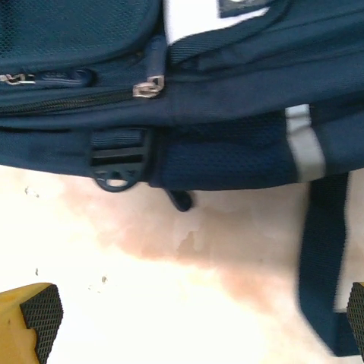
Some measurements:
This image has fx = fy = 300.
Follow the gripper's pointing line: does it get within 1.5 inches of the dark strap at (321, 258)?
no
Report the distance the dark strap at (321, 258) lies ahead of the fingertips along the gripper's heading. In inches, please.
The dark strap at (321, 258) is 2.6 inches ahead.
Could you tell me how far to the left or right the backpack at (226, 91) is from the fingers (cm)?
For the backpack at (226, 91): 1.2 centimeters to the right.
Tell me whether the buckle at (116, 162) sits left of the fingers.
yes
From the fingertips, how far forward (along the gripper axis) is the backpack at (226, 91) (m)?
0.090 meters or so.
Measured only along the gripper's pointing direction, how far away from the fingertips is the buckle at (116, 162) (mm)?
Roughly 85 millimeters.
